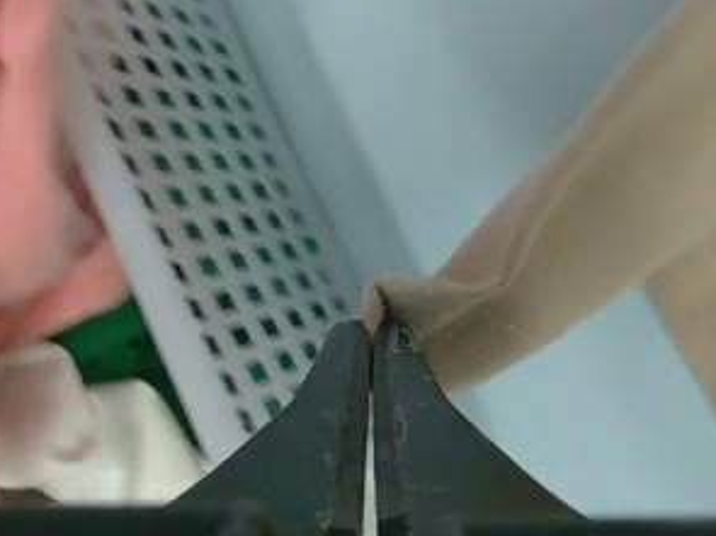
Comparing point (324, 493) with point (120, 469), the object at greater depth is point (120, 469).
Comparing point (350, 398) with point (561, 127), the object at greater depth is point (561, 127).
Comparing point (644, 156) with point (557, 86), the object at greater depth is point (557, 86).
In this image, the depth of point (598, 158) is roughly 195 millimeters.
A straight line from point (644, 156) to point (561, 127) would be 67 millimeters long.
